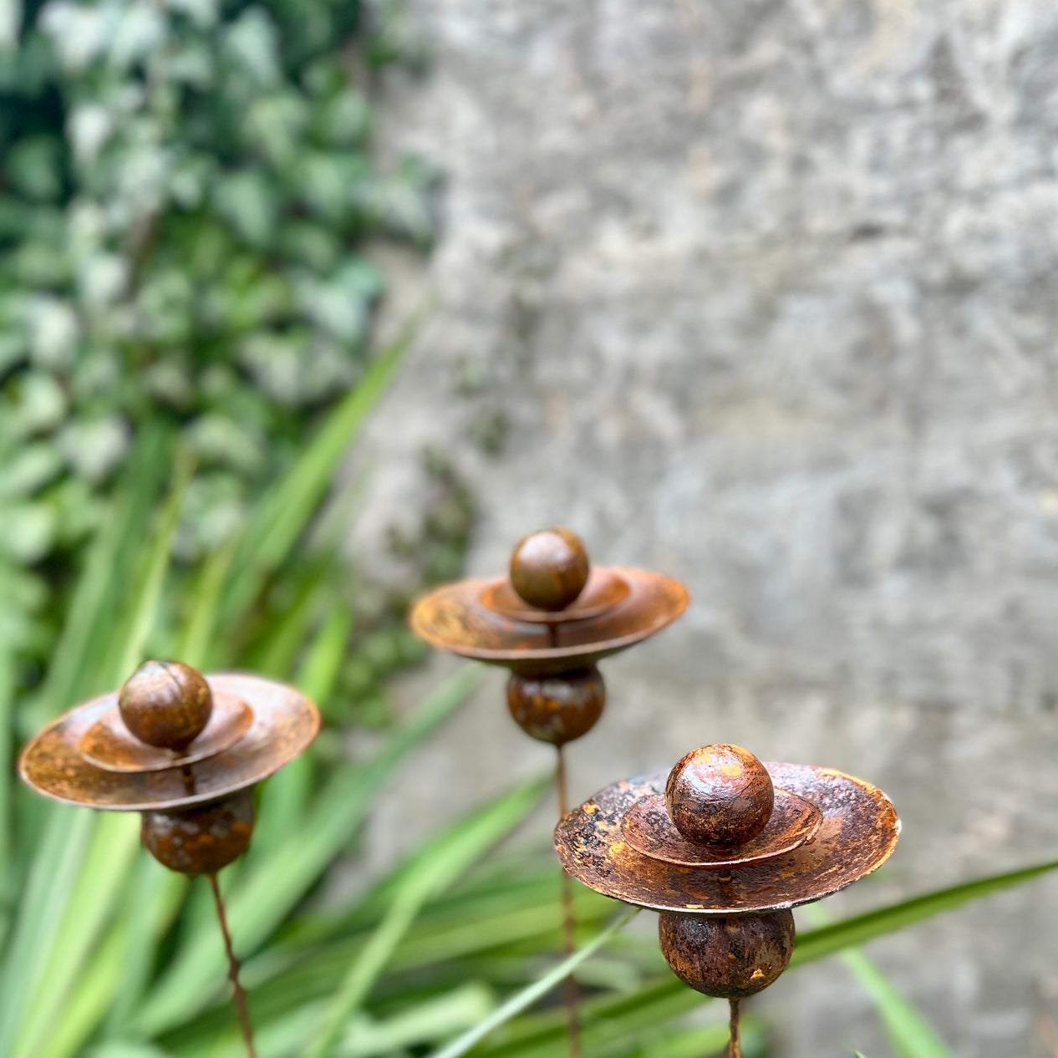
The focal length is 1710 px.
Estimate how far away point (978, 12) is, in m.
0.732
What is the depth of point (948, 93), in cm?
74.9
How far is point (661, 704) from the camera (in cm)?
93.5
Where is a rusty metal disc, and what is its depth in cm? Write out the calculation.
Pixel: (729, 883)
Edge pixels: (562, 861), (897, 835)
Apparent span = √((897 - 562)² + (861 - 835)²) = 336 px
Physical span ≈ 9.4 cm
Depth = focal length × physical span / apparent span = 1710 × 9.4 / 336 = 47.8 cm
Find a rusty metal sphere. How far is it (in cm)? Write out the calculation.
Pixel: (728, 951)
Edge pixels: (660, 948), (792, 951)
Apparent span = √((792 - 660)² + (951 - 948)²) = 132 px
Physical span ≈ 3.7 cm
Depth = focal length × physical span / apparent span = 1710 × 3.7 / 132 = 47.9 cm
